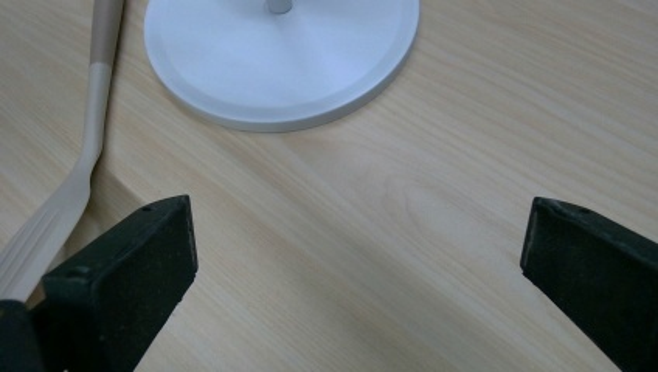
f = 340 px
* **point (138,272) camera depth (centimeters):** 7
* **camera range to point (654,179) (centimeters):** 20
* **more distant: point (511,96) or point (348,327):** point (511,96)
* **shallower of point (79,306) and point (342,253):** point (79,306)
* **line length point (342,253) to point (152,270) (centimeters):** 14
* **viewer distance to point (152,270) (centimeters):** 7
* **point (511,96) to point (654,179) dist (centimeters):** 10
